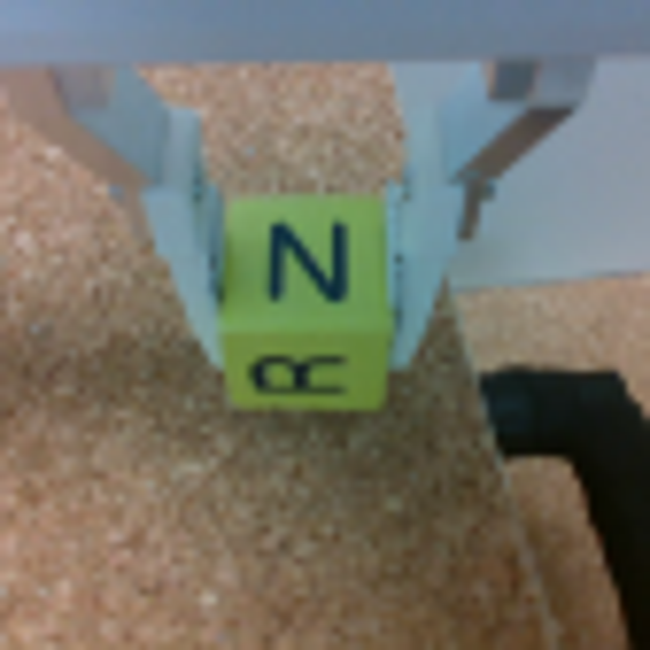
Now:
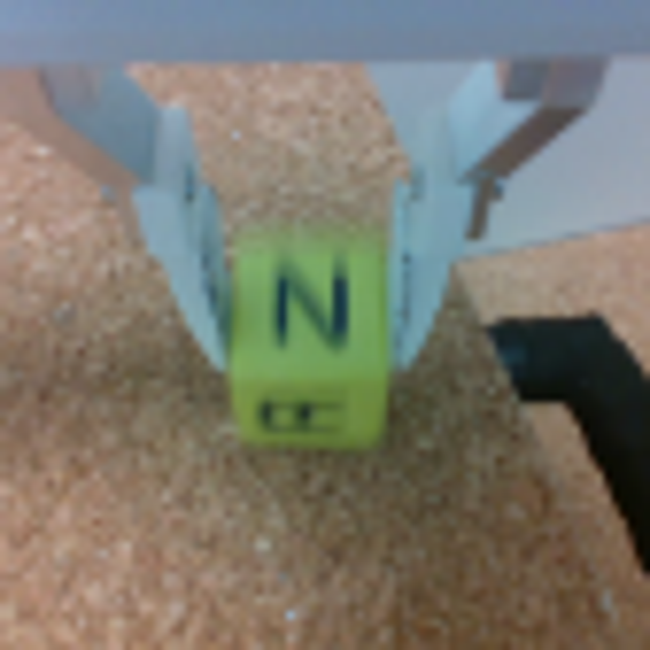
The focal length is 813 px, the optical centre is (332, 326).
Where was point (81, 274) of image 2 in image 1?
[68, 286]
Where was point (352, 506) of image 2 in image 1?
[307, 565]
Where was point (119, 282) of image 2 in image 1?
[104, 299]
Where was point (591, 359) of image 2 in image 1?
[602, 420]
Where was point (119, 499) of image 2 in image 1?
[68, 529]
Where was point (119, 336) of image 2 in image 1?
[96, 356]
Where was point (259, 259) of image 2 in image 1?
moved
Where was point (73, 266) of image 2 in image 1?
[61, 278]
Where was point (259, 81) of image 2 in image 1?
[280, 99]
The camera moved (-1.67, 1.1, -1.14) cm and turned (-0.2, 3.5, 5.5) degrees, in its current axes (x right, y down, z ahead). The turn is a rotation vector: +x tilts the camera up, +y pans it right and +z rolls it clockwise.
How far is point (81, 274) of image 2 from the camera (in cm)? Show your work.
Same point in image 1: (68, 286)
Lens distortion: small
Corrected for the turn = (68, 286) rotated by (0.2, -3.5, -5.5) degrees = (9, 311)
Disparity in x = 9 - 81 = -72 px
Pixels from centre = 9 - 332 = -323 px
Depth = (focal length * move right - pixels from centre * move ahead) / disparity = (813 * (-1.67) - (-323) * (-1.14)) / (-72) = (-1357.71 - 368.22) / (-72) = -1725.93 / (-72) = 24.0 cm
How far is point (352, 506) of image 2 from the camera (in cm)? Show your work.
Same point in image 1: (307, 565)
Lens distortion: small
Corrected for the turn = (307, 565) rotated by (0.2, -3.5, -5.5) degrees = (280, 566)
Disparity in x = 280 - 352 = -72 px
Pixels from centre = 280 - 332 = -52 px
Depth = (focal length * move right - pixels from centre * move ahead) / disparity = (813 * (-1.67) - (-52) * (-1.14)) / (-72) = (-1357.71 - 59.28) / (-72) = -1416.99 / (-72) = 19.7 cm
